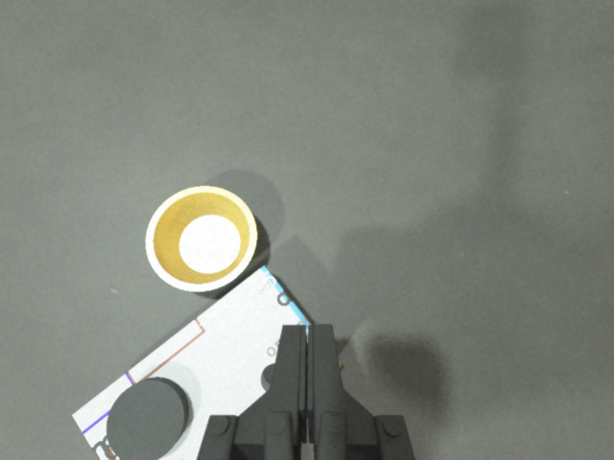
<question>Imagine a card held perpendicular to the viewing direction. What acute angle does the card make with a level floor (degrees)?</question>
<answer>15 deg</answer>
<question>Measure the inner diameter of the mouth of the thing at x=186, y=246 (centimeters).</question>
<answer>5cm</answer>
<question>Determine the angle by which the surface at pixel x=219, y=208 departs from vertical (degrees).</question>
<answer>31 deg</answer>
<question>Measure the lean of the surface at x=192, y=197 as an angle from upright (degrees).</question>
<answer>17 deg</answer>
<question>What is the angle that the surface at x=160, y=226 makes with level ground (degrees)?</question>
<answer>74 deg</answer>
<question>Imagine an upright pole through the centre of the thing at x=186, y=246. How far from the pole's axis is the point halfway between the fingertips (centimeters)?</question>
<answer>7cm</answer>
